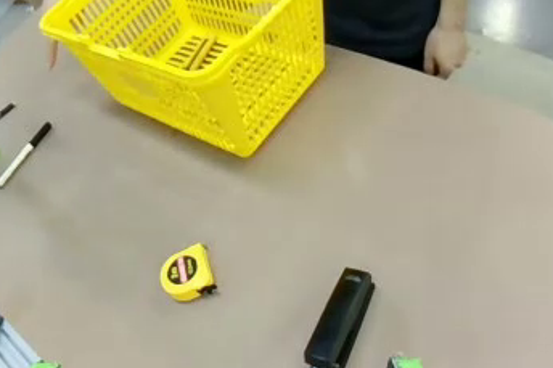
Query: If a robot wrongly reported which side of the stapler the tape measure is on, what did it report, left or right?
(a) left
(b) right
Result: b
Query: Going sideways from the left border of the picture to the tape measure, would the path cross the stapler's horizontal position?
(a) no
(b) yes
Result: a
